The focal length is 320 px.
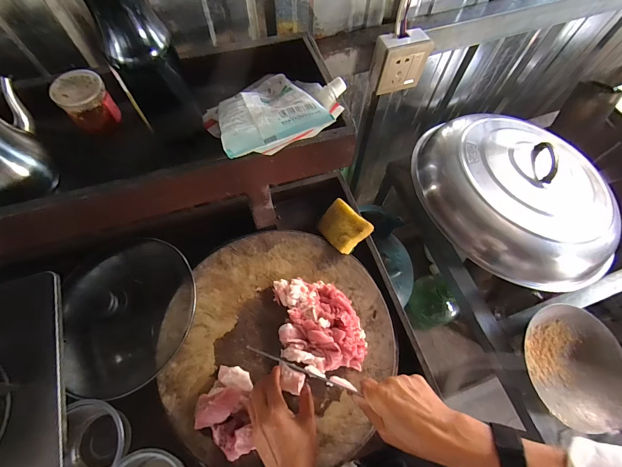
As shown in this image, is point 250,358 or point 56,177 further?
point 250,358

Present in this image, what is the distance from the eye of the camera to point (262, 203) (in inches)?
19.84

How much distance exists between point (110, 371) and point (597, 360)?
91.9 cm

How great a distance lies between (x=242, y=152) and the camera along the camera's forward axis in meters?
0.323

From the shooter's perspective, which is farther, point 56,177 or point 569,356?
point 569,356

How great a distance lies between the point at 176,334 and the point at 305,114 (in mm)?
390

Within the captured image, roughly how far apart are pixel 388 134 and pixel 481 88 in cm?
25.8

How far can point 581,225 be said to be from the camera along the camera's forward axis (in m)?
0.671

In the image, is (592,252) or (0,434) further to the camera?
(592,252)

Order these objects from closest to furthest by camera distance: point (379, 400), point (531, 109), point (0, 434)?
point (379, 400), point (0, 434), point (531, 109)

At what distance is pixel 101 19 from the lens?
0.934 feet

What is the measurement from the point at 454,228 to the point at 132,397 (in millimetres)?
694

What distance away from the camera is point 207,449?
446 mm

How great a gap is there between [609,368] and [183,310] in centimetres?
81.7

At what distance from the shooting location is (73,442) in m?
0.461

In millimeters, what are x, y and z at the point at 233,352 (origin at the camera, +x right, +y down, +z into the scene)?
(-121, 184, 497)

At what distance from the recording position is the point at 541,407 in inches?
23.47

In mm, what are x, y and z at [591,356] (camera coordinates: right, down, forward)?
(569, 249, 647)

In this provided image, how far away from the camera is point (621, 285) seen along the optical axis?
696 millimetres

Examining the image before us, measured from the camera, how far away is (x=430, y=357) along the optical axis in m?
1.214

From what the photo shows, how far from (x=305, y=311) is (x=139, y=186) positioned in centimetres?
29.2

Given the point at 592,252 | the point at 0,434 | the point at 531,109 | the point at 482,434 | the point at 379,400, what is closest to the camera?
the point at 482,434

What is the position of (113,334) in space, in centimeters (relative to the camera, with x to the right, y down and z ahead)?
(-35.3, 18.1, 57.2)
